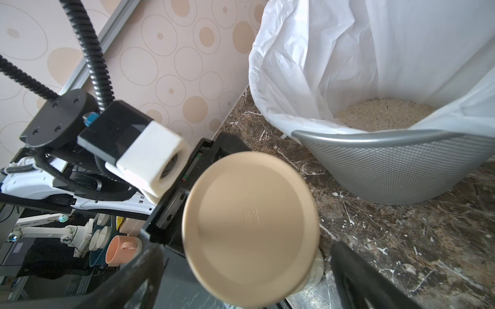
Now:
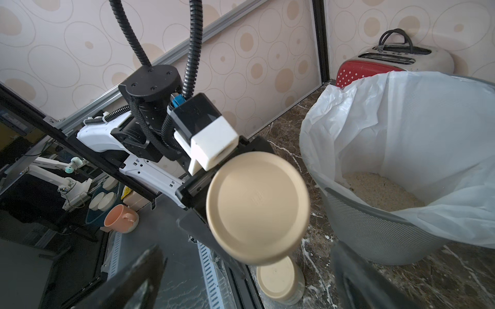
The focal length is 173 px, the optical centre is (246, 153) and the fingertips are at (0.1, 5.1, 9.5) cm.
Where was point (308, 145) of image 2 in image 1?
[265, 85]
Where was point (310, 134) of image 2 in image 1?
[264, 71]
